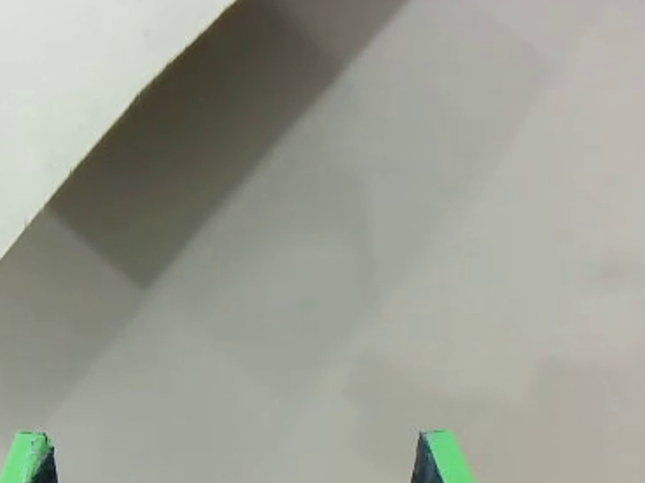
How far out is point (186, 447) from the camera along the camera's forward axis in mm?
287

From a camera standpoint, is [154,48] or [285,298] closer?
[154,48]

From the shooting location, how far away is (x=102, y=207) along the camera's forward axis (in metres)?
0.317

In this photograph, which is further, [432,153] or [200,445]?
[432,153]

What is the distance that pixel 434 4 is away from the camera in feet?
1.131

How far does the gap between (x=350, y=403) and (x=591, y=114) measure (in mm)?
204

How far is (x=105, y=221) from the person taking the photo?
1.033 ft

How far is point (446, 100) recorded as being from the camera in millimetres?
329

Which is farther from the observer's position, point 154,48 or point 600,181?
point 600,181

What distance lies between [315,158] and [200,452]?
0.157m

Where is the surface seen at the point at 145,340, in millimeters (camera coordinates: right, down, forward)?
(-86, 48, 300)

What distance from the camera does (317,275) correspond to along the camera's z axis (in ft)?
1.006

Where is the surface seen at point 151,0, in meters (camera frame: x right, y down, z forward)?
(-0.067, -0.099, 0.238)

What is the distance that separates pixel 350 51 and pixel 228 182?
99 millimetres

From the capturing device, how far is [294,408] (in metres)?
0.291

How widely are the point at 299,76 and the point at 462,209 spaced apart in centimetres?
11.0

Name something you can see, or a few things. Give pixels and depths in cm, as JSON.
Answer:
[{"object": "table", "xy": [469, 216], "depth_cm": 31.3}]

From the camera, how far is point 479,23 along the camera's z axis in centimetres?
34.1
